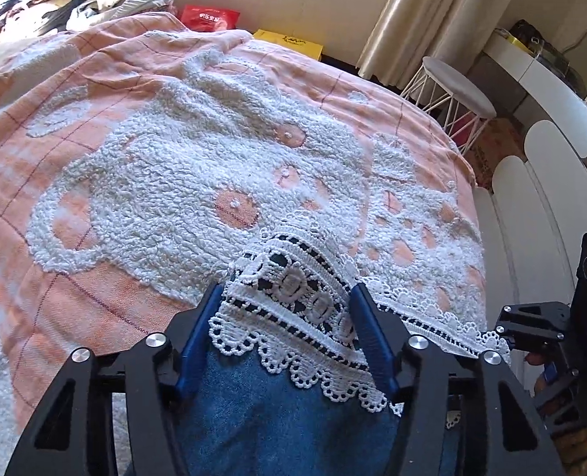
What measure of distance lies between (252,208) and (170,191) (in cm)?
4.7

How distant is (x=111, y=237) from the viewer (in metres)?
0.12

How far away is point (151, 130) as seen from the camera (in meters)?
0.15

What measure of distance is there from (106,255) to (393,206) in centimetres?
19.1

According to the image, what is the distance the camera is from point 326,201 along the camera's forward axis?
0.17 meters

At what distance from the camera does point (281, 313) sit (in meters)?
0.10

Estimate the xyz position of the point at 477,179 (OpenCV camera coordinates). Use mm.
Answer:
(790, -238, 932)

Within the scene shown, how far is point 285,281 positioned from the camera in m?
0.10

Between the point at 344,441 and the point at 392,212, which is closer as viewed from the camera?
the point at 344,441

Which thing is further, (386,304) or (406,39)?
(406,39)

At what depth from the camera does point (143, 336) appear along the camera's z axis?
0.325ft

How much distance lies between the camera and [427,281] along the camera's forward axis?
16.4 cm

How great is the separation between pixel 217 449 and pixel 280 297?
0.07 metres

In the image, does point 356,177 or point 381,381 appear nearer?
point 381,381

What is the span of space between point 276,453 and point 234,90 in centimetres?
23.3

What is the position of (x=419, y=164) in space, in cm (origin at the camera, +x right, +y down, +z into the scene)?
(12.0, -6.8, 22.8)

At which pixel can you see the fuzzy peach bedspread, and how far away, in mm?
[119, 174], 132 mm

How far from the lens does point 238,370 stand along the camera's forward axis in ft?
0.29
